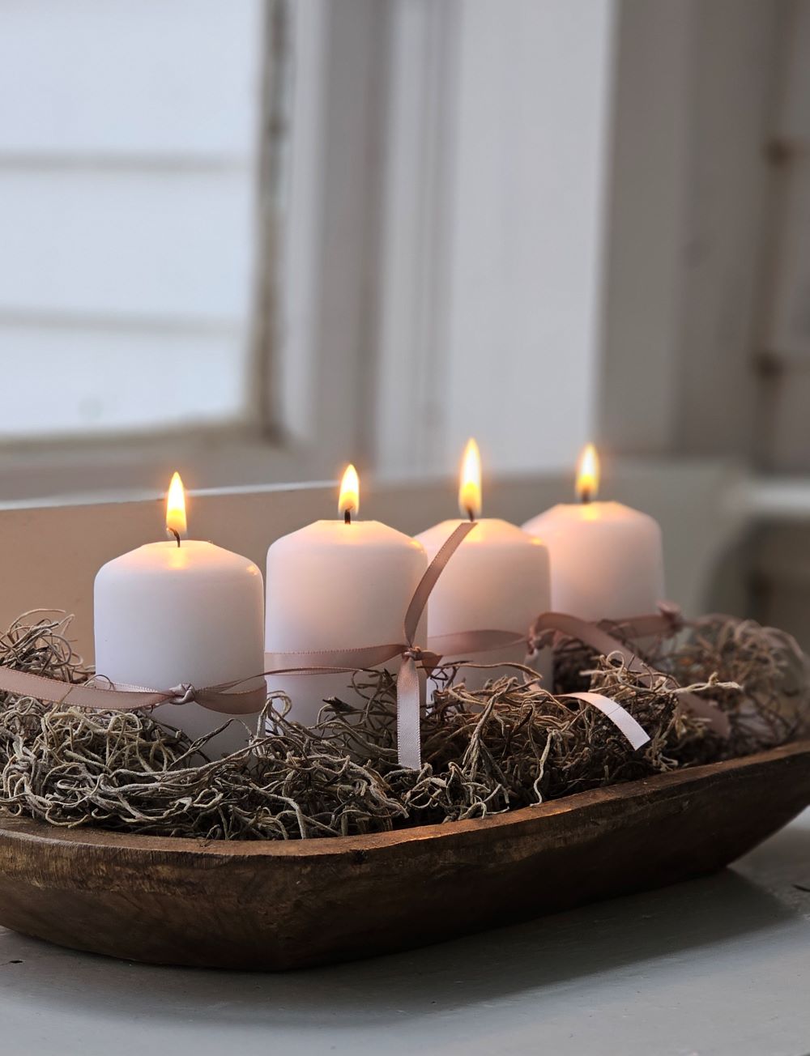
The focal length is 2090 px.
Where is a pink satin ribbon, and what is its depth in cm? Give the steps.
Position in the image: (631, 656)
Endpoints: (544, 614), (730, 723)
Span in the image = √((730 − 544)² + (723 − 614)²) = 216 px
Actual span ≈ 9.8 cm
Depth = focal length × actual span ÷ span in the image = 2090 × 9.8 ÷ 216 = 94.8 cm
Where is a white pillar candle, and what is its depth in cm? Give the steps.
Position in the image: (181, 625)
Endpoints: (172, 479), (225, 750)
Span in the image = √((225 − 172)² + (750 − 479)²) = 276 px
Actual span ≈ 11.2 cm
Depth = focal length × actual span ÷ span in the image = 2090 × 11.2 ÷ 276 = 84.8 cm
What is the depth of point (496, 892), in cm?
82.8
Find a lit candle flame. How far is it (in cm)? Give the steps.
Position in the image: (470, 482)
Endpoints: (470, 520), (471, 437)
Span in the image = √((471 − 470)² + (520 − 437)²) = 83 px
Actual span ≈ 3.9 cm
Depth = focal length × actual span ÷ span in the image = 2090 × 3.9 ÷ 83 = 98.2 cm
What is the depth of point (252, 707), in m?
0.847
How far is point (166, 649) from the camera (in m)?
0.844
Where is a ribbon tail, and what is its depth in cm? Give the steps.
Position in the image: (409, 715)
Endpoints: (407, 655), (411, 768)
Span in the image = √((411 − 407)² + (768 − 655)²) = 113 px
Actual span ≈ 4.6 cm
Depth = focal length × actual span ÷ span in the image = 2090 × 4.6 ÷ 113 = 85.1 cm
